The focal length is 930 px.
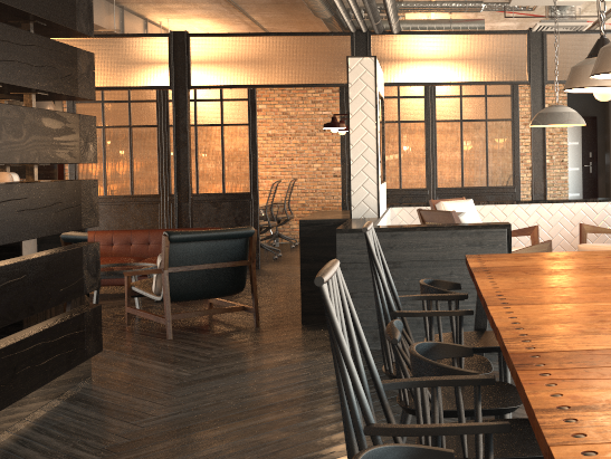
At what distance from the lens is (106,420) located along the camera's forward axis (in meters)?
5.04

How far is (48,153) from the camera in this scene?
5374 mm

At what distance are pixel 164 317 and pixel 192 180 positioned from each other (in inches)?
182

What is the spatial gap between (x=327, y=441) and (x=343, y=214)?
384 centimetres

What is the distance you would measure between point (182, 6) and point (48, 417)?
6811 millimetres

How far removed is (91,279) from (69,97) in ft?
3.57

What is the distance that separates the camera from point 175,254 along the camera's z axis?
24.0 ft

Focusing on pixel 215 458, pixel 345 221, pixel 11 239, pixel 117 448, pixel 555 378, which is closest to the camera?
pixel 555 378

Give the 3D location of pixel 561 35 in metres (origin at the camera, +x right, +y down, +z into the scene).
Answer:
(2.85, -2.19, 10.09)

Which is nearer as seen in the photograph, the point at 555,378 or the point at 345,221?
the point at 555,378

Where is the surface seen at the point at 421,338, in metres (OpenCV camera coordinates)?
(0.79, 0.74, 6.31)

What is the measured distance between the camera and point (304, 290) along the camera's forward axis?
7.58 metres

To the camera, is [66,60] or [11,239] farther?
[66,60]

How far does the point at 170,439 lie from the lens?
4601mm

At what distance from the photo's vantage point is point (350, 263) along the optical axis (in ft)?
20.8

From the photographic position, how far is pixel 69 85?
5.67 meters

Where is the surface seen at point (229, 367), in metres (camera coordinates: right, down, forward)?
(-0.44, 0.86, 6.10)

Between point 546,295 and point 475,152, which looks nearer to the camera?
point 546,295

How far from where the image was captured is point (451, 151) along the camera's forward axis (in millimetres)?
11373

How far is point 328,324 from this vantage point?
2.01 meters

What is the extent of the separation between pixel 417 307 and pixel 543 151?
4.56 m

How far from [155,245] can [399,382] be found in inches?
311

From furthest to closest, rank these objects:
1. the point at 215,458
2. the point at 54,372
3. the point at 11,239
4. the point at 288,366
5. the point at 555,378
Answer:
the point at 288,366 → the point at 54,372 → the point at 11,239 → the point at 215,458 → the point at 555,378
